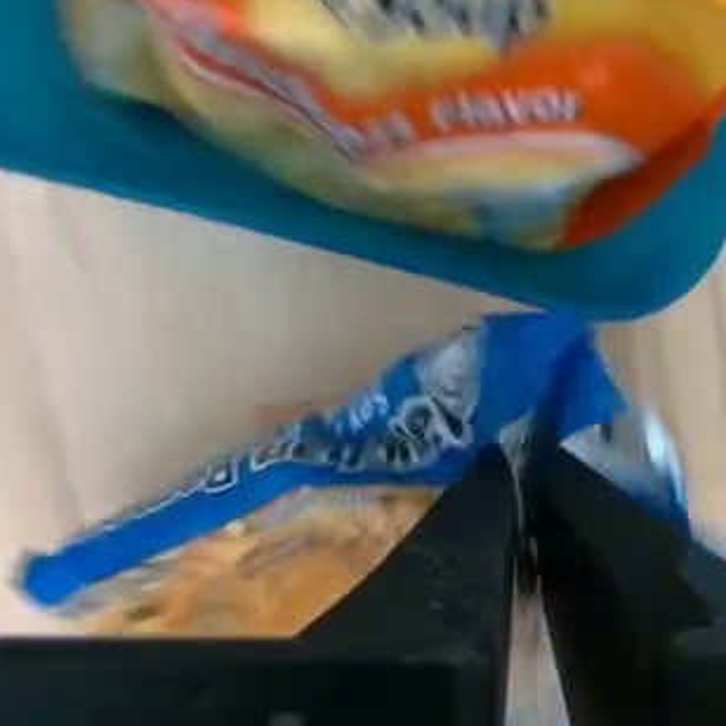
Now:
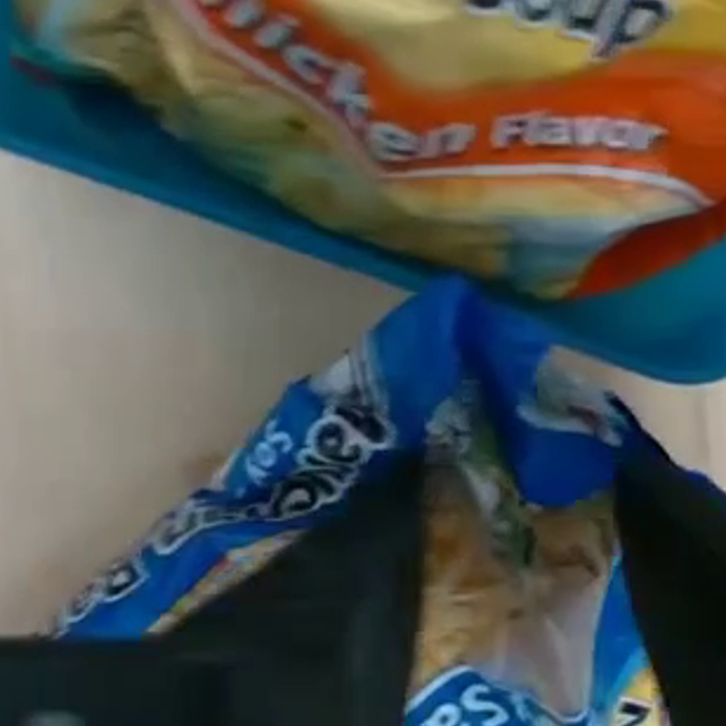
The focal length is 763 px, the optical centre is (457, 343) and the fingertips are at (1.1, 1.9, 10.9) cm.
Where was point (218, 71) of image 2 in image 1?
[218, 98]
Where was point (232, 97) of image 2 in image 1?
[234, 116]
